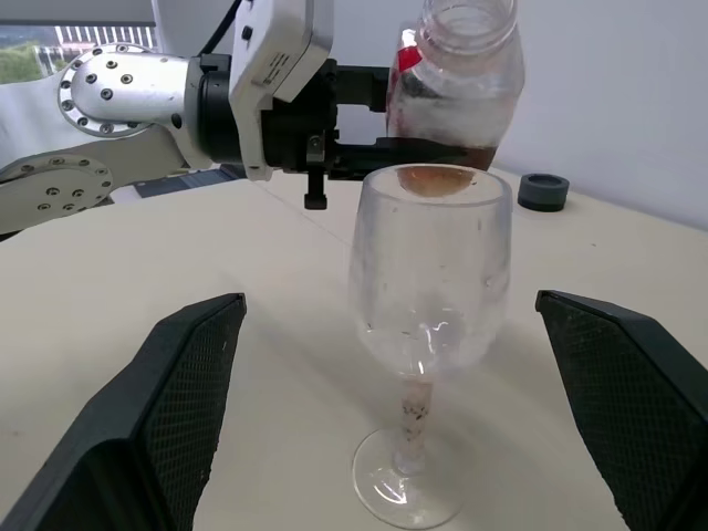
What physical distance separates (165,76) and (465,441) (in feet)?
0.918

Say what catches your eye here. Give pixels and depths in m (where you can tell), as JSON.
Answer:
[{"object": "wine glass", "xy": [429, 278]}, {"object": "little reddish-brown drink", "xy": [475, 158], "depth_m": 0.224}]

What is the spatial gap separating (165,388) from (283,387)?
27.3 cm

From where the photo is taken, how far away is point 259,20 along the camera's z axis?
0.166 meters

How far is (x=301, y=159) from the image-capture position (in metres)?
0.231

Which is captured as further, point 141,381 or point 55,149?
point 55,149

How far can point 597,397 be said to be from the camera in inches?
3.12

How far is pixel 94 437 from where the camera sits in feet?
0.183

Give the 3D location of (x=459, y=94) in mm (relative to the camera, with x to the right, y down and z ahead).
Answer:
(51, -79, 200)

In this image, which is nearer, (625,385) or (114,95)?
(625,385)

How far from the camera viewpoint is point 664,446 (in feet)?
0.207

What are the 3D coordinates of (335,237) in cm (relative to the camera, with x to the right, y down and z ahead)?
(-1.7, -3.6, 55.2)

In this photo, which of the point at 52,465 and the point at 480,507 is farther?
the point at 480,507

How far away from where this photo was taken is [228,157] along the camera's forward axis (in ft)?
0.800

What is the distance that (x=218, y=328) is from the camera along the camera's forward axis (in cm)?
8.4

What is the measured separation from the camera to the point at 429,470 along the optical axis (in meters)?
0.262

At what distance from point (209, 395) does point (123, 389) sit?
1.8 centimetres

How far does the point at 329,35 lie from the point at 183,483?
164 mm
